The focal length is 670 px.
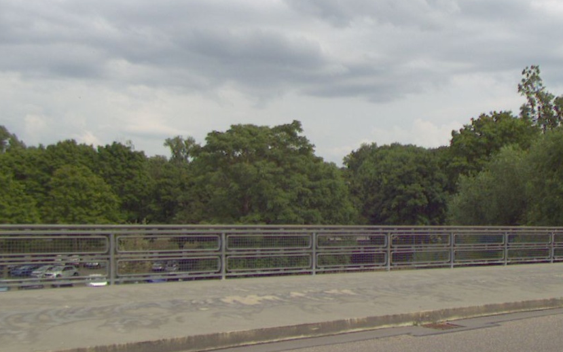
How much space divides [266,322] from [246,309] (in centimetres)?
102

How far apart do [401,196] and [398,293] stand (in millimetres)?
62085

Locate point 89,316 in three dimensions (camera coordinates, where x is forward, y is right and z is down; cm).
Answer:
(882, -249, 176)

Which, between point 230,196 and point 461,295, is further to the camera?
point 230,196

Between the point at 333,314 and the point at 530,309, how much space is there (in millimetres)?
4074

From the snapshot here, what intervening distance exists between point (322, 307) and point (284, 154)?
2211 inches

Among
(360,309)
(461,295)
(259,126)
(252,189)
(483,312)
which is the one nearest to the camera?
(360,309)

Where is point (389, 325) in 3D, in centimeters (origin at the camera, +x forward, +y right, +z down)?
(953, 155, 207)

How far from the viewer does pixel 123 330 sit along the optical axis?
7.97m

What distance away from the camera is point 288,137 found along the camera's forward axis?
213ft

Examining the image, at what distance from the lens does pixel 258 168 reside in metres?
70.4

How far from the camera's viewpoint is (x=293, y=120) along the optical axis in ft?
207

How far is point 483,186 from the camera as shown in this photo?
42.8 metres

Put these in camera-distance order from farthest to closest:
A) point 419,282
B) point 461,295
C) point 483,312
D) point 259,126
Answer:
point 259,126 → point 419,282 → point 461,295 → point 483,312

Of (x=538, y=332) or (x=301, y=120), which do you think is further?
(x=301, y=120)

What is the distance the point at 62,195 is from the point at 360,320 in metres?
67.6

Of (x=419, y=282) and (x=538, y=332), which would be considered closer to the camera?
(x=538, y=332)

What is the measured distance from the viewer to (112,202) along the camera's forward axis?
247 feet

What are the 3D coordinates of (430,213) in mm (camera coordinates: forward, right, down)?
(75558, 16977, 4164)

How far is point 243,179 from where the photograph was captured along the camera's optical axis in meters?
60.2

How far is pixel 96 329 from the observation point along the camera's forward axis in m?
7.92

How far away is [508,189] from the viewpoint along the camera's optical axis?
151ft

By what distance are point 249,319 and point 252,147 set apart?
172 ft
